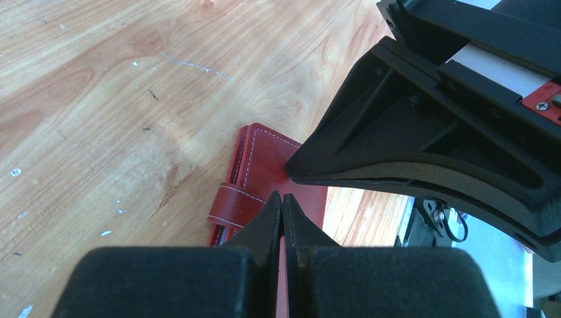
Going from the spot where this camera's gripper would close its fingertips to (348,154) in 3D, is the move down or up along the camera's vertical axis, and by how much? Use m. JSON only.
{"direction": "up", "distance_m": 0.022}

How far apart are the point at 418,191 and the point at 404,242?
0.205 m

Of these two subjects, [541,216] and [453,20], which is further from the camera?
[453,20]

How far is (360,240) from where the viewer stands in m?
0.248

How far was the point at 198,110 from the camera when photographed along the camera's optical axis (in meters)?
0.162

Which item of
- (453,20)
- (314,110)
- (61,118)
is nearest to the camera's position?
(453,20)

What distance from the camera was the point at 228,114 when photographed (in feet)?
0.575

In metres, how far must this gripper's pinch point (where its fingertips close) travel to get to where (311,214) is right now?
0.044

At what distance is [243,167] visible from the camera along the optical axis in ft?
0.509

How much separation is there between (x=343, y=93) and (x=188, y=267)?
130mm

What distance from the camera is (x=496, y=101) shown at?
7.5 centimetres

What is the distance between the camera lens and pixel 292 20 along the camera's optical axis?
0.743 feet

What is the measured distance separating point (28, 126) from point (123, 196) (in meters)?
0.045

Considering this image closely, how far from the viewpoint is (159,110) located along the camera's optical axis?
148 millimetres

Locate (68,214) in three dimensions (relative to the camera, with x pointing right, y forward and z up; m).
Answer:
(-0.090, 0.117, -0.022)

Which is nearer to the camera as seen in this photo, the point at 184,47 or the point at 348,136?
the point at 348,136

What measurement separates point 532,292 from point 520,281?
111mm

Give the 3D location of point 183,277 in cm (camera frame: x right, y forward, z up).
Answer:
(-1.1, 3.2, -1.3)

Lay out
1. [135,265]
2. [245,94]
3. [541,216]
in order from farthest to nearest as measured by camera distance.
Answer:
[245,94]
[541,216]
[135,265]

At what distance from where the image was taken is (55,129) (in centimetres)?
11.8

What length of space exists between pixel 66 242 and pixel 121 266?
0.111 metres

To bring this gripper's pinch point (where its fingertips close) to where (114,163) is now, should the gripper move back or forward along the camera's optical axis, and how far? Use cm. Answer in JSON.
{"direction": "back", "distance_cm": 1.8}

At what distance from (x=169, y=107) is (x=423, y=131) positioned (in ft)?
0.406

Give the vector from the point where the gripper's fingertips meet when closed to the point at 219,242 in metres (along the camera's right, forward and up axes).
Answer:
(-0.034, 0.002, -0.024)

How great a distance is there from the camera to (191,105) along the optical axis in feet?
0.525

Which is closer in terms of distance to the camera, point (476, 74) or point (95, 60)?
point (476, 74)

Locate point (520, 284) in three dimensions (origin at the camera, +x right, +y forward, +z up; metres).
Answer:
(0.482, 0.579, -0.251)
